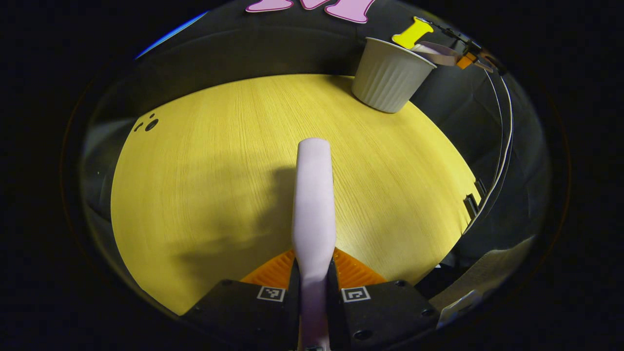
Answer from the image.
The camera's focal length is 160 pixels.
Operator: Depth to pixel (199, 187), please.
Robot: About 198 mm
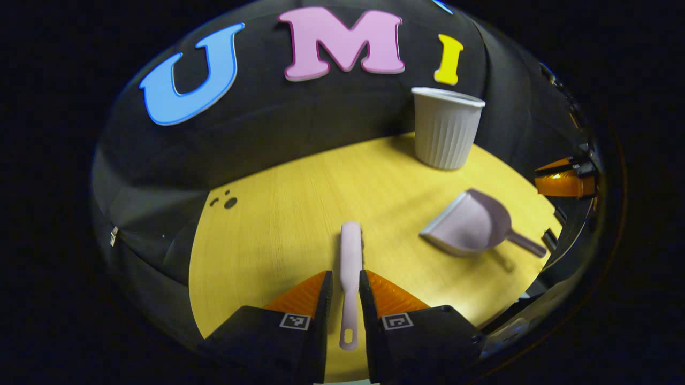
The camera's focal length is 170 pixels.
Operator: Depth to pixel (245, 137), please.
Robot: About 388 mm
